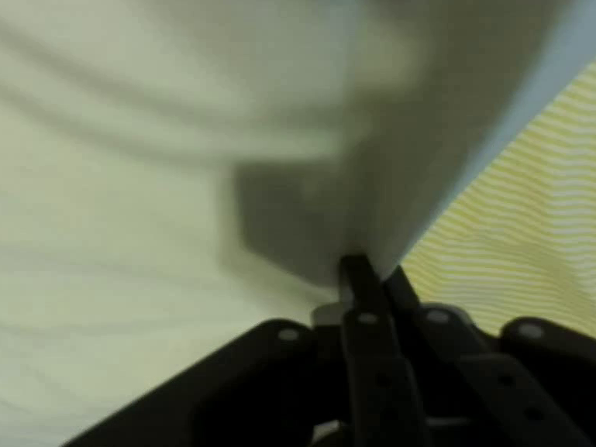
Estimate depth: pixel column 362, row 438. Tell me briefly.
=> Roughly 8.3 centimeters from the viewpoint.
If I'm looking through this camera, how far away is pixel column 517, row 437? Tell me briefly.
=> About 8.6 centimeters.
Which of pixel column 359, row 421 or pixel column 565, row 352 is the shorter distance from the camera? Answer in a sentence.
=> Pixel column 359, row 421 is the nearer one.
Any idea how far pixel column 240, row 369 is from pixel column 362, row 438? Answer in a sentence.
=> It comes to 3.2 centimeters.
What is the distance between the camera and pixel column 240, row 369? Tell me briefly.
=> Looks like 10.7 centimeters.
From the camera, how far is pixel column 514, row 420? Answer in a sentence.
=> It's about 8.9 centimeters away.
Distance between pixel column 514, row 420 and pixel column 359, row 421 please
Tell me briefly.
=> Estimated: 2.4 centimeters.
Find the depth of pixel column 510, row 400. Tell me briefly.
=> Estimated at 9.4 centimeters.
